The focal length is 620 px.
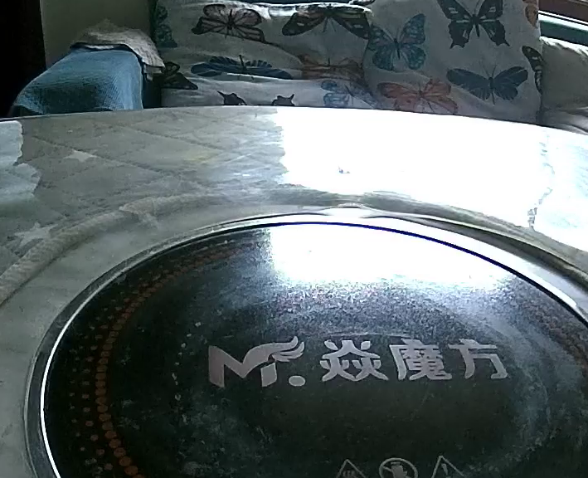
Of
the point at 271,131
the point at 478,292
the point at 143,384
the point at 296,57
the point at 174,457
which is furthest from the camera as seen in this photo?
the point at 296,57

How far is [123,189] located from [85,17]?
1.780 m

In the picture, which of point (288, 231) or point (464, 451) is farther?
point (288, 231)

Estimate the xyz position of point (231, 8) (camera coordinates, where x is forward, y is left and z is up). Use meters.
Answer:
(1.734, 0.158, 0.683)

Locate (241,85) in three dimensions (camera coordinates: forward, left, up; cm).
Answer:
(165.0, 13.0, 41.8)

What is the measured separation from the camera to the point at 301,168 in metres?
0.405

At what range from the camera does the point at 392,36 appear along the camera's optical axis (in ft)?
5.735

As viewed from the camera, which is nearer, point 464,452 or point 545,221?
point 464,452

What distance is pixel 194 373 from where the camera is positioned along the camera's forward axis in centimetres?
22.0

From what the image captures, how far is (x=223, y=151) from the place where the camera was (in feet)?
1.418

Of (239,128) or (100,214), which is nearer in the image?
(100,214)

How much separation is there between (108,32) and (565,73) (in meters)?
1.405

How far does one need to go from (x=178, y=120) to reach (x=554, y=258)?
1.024ft

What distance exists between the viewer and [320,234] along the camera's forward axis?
0.322 metres

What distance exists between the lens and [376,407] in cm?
21.0

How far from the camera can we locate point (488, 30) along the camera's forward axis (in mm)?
1767

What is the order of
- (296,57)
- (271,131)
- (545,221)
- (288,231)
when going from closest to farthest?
1. (288,231)
2. (545,221)
3. (271,131)
4. (296,57)

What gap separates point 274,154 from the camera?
0.428 metres

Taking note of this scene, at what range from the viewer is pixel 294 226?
1.079 ft

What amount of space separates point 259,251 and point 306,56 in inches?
60.39

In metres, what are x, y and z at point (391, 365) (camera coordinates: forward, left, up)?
(0.229, -0.037, -0.046)

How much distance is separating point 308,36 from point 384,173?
4.699 feet

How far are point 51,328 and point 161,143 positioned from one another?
0.774 ft
